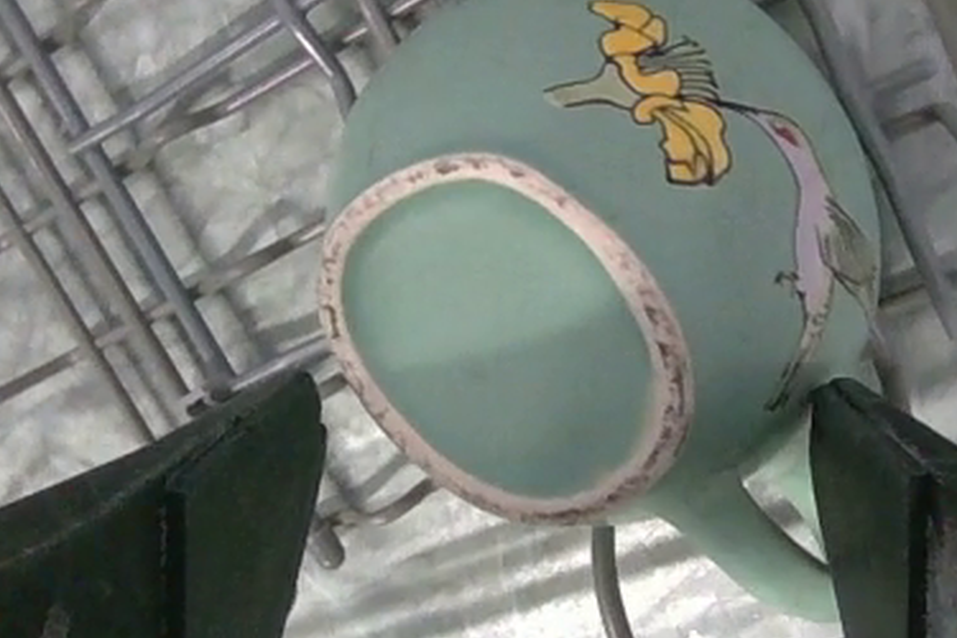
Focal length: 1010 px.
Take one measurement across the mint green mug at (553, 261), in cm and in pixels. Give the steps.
Actual size ≈ 7.4 cm
Edges: (326, 232), (873, 302)
Size in pixels = sqrt((873 - 326)^2 + (302 - 232)^2) = 551 px
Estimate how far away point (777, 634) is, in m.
0.21
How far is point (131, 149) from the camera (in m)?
0.21
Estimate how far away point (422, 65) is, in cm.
12.4
